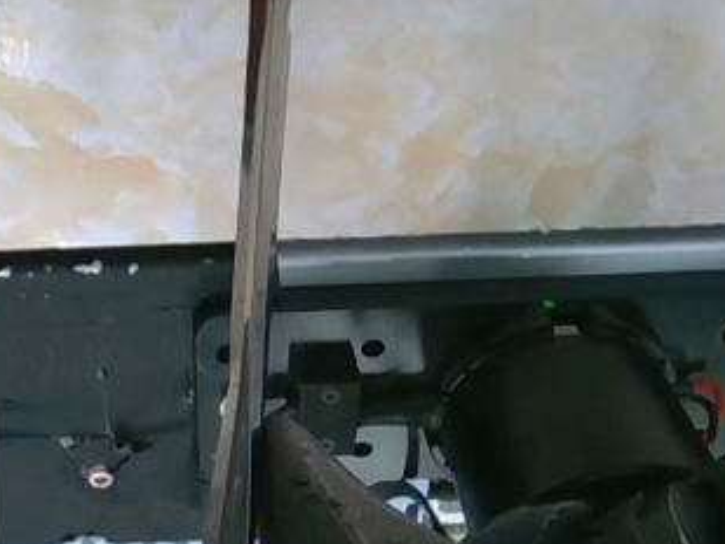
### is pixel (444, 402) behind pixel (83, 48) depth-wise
yes

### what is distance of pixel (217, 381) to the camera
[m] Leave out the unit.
0.294

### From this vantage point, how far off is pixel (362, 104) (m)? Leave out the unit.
0.256

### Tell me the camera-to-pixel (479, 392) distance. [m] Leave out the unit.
0.282

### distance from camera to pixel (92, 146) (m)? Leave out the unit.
0.249

